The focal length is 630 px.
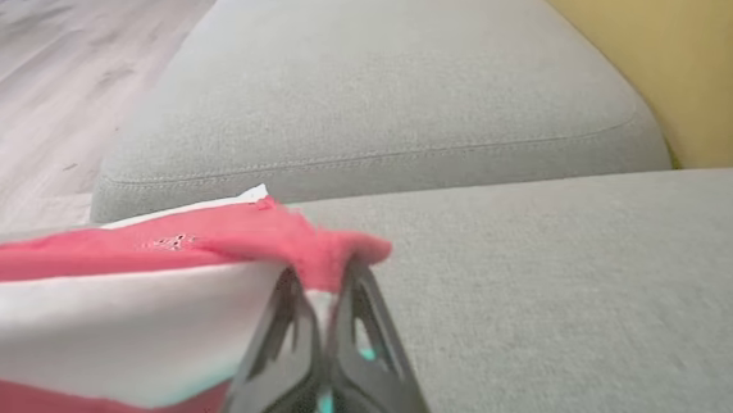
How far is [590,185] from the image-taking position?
427 millimetres

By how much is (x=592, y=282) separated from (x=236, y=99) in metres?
0.437

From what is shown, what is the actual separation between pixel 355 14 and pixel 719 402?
0.689 meters

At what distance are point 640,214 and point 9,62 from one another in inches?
100.72

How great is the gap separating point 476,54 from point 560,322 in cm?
43.9

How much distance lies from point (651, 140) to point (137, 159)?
1.573 ft

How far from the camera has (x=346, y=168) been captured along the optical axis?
22.38 inches

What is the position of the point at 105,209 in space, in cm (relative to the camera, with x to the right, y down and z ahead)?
(-25.2, 0.3, 59.1)

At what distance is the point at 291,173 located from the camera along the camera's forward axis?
0.570 meters

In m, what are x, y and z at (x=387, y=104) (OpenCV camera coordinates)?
(0.019, -0.096, 0.606)

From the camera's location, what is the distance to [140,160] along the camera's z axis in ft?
1.961

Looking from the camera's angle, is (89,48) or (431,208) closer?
(431,208)

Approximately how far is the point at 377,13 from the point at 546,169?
0.369m

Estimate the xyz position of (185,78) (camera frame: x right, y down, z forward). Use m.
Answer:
(-0.215, -0.151, 0.737)

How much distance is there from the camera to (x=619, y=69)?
739 mm

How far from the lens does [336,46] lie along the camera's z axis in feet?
2.397

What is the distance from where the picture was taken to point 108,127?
1.629 metres

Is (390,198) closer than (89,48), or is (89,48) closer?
(390,198)

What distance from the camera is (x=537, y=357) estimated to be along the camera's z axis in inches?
10.88

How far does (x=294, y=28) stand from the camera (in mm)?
820
